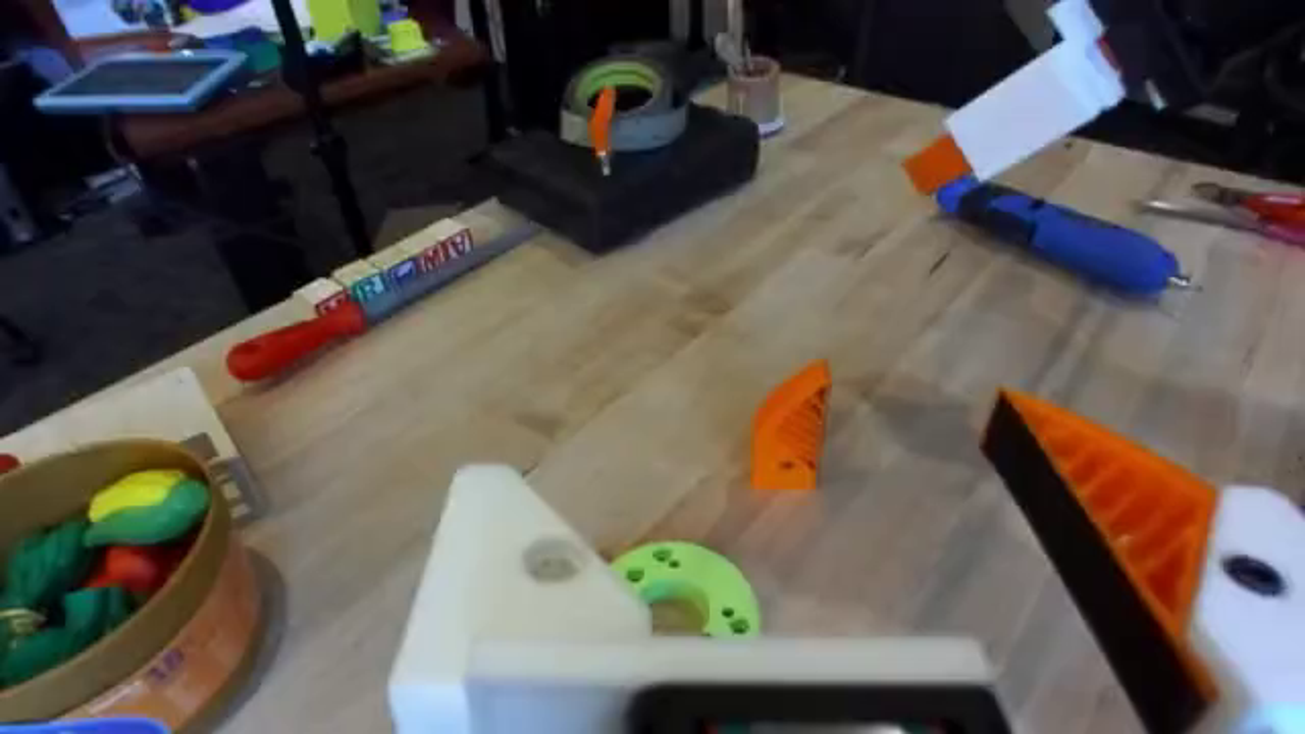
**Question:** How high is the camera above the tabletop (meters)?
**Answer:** 0.353 m

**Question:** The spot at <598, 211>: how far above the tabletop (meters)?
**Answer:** 0.046 m

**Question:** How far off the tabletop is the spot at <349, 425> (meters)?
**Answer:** 0.000 m

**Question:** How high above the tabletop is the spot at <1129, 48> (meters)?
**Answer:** 0.254 m

